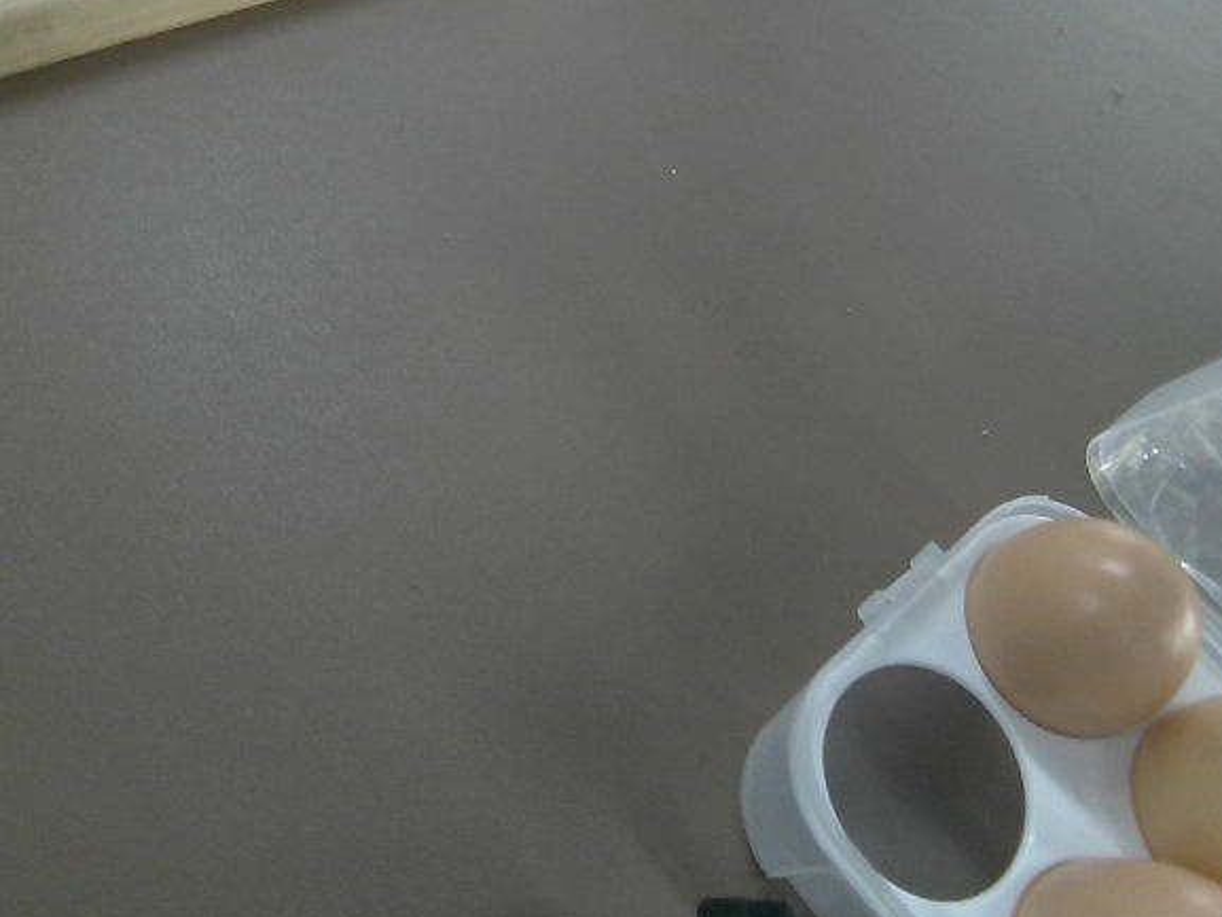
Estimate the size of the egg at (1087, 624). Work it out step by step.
Physical span ~ 4.1 cm
Edges: (985, 670), (1188, 580)
Span in pixels = sqrt((1188 - 985)**2 + (670 - 580)**2) = 222 px
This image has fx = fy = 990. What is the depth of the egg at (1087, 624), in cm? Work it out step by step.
Depth = focal length * physical span / span in pixels = 990 * 4.1 / 222 = 18.3 cm
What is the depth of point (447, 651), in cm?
19.9
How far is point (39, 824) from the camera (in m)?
0.164
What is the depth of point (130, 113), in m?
0.245
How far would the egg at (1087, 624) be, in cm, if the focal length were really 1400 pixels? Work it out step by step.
Depth = focal length * physical span / span in pixels = 1400 * 4.1 / 222 = 25.9 cm
